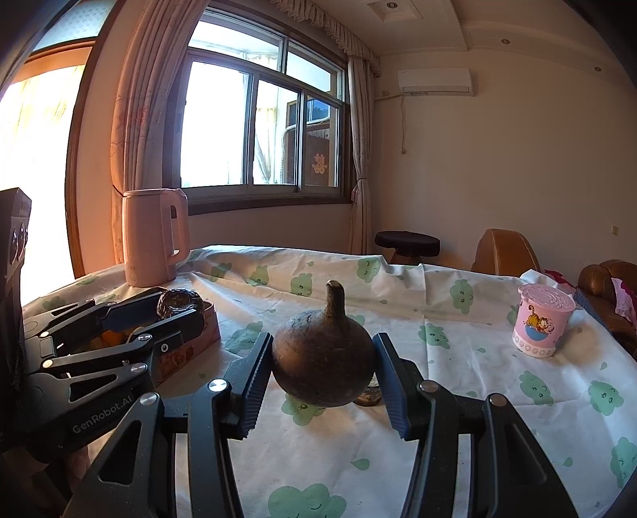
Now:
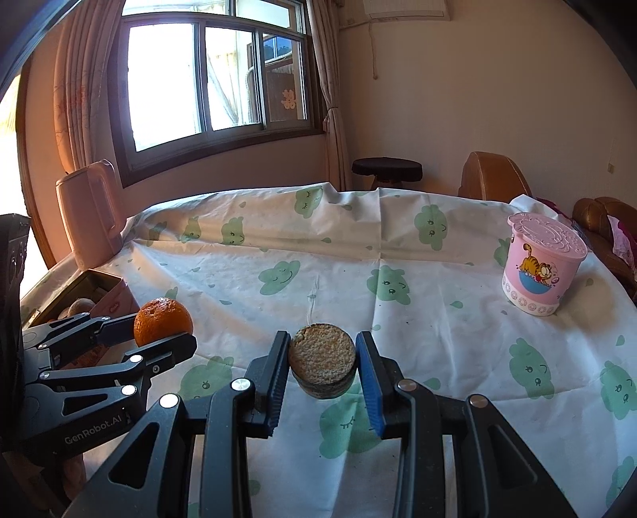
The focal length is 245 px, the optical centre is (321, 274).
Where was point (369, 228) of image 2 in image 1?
[416, 294]
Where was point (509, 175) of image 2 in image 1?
[520, 250]
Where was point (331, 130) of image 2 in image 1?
[358, 201]
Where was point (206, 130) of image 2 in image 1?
[247, 183]
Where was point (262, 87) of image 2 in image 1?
[302, 149]
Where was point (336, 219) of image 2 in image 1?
[392, 286]
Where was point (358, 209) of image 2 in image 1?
[408, 280]
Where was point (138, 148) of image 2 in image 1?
[183, 185]
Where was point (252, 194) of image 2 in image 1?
[319, 256]
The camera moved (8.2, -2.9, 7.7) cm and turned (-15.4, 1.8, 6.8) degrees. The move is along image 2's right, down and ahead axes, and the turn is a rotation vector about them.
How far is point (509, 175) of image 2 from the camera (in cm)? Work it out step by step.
Same point in image 1: (520, 250)
Lens distortion: too large to triangulate
Depth by eye ≈ 84.7 cm
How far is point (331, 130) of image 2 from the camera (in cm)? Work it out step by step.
Same point in image 1: (358, 201)
Lens distortion: too large to triangulate
Depth by eye ≈ 197.4 cm
